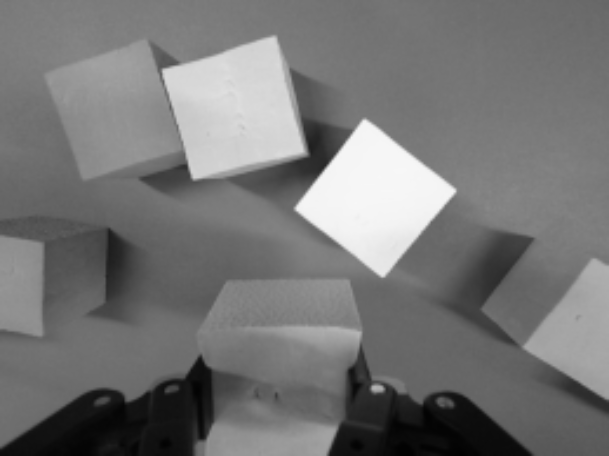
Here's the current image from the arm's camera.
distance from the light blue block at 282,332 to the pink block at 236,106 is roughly 0.12 m
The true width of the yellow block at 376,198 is 0.06 m.
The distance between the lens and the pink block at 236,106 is 0.19 m.
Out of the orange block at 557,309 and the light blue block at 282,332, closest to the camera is the light blue block.
